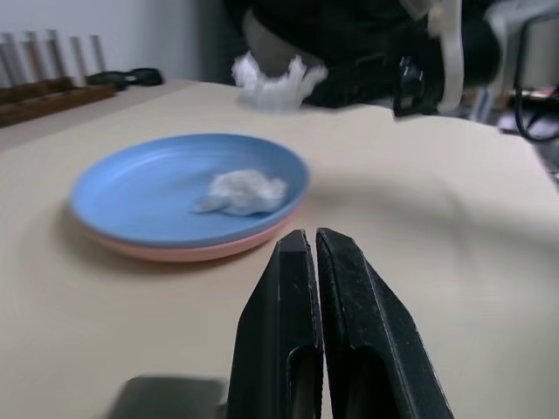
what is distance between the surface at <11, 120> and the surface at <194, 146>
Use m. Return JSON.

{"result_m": 0.319}

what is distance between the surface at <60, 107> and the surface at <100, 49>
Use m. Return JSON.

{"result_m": 0.249}

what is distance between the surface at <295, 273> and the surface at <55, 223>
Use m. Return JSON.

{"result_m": 0.277}

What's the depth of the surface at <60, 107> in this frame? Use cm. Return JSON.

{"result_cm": 54.9}

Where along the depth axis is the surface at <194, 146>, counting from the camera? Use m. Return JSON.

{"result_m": 0.375}

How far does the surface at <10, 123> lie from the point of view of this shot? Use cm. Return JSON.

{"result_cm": 48.7}

